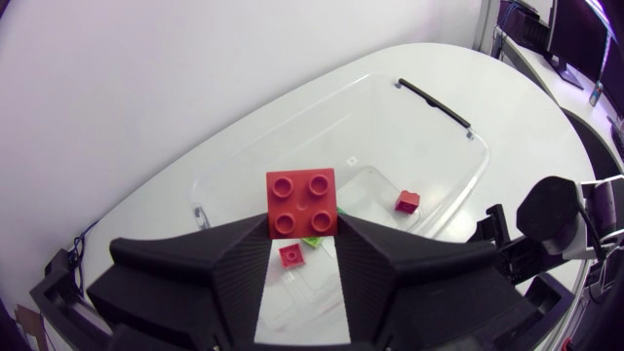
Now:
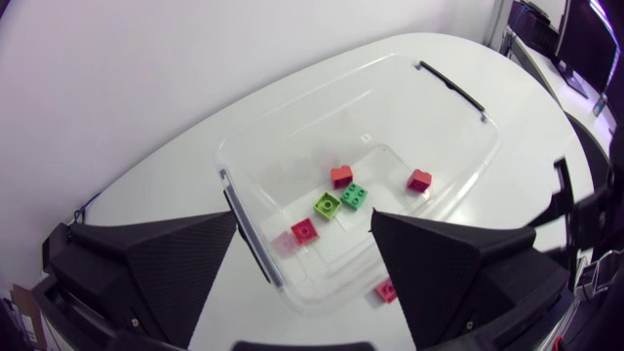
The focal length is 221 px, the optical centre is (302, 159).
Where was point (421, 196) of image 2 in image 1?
[411, 216]
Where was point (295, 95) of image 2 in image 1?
[282, 118]
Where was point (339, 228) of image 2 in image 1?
[325, 254]
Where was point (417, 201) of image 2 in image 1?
[408, 221]
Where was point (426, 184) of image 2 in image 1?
[414, 205]
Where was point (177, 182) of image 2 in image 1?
[170, 210]
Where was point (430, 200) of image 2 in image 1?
[420, 219]
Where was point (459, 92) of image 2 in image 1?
[442, 109]
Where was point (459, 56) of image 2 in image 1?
[449, 64]
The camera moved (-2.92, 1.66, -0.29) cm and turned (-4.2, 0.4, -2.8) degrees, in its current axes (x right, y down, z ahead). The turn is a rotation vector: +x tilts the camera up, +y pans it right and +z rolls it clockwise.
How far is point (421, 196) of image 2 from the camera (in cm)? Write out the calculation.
In image 1: (411, 216)
Lens distortion: too large to triangulate
Depth by eye ≈ 32.9 cm
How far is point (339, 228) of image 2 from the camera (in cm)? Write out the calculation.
In image 1: (325, 254)
Lens distortion: too large to triangulate
Depth by eye ≈ 32.4 cm
